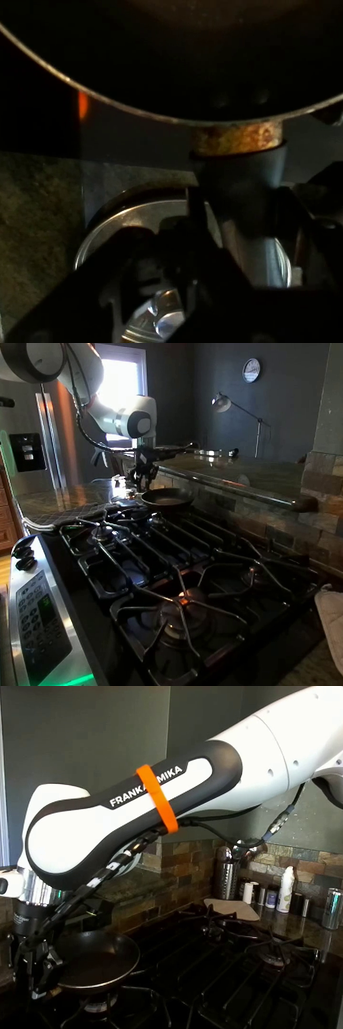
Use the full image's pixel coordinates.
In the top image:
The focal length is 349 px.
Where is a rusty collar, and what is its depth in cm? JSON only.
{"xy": [241, 139], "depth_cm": 13.8}
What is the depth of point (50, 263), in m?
0.321
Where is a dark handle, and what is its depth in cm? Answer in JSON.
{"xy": [245, 175], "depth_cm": 14.4}
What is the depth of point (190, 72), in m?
0.150
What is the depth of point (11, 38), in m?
0.125
